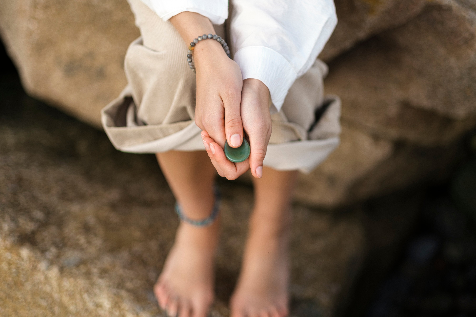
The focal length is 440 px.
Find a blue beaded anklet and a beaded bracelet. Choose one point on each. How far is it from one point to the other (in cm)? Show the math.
Blue beaded anklet: pixel (206, 219), depth ≈ 95.2 cm
Beaded bracelet: pixel (200, 39), depth ≈ 63.4 cm
Offset across the image ≈ 30.3 cm
Depth offset = 95.2 - 63.4 = 31.8 cm
Distance = sqrt(offset across the image^2 + depth offset^2) = sqrt(30.3^2 + 31.8^2) = 43.9 cm
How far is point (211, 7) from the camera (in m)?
0.664
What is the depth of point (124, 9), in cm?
101.8
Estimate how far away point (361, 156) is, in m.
1.238
